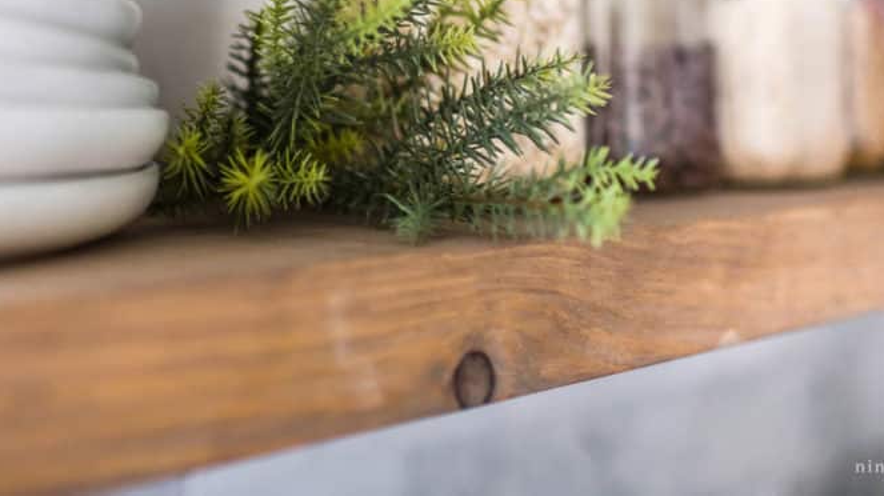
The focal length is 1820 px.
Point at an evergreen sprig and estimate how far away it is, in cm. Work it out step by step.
Location: (396, 114)
Opposite edges: (200, 94), (655, 163)
Size in pixels = √((655 − 200)² + (163 − 94)²) = 460 px
Actual size ≈ 17.7 cm
Depth = focal length × actual size / size in pixels = 1820 × 17.7 / 460 = 70.0 cm
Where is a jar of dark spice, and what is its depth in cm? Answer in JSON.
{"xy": [648, 14], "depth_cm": 88.5}
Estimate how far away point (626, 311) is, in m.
0.688
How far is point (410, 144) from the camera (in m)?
0.702
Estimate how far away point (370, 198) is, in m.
0.715
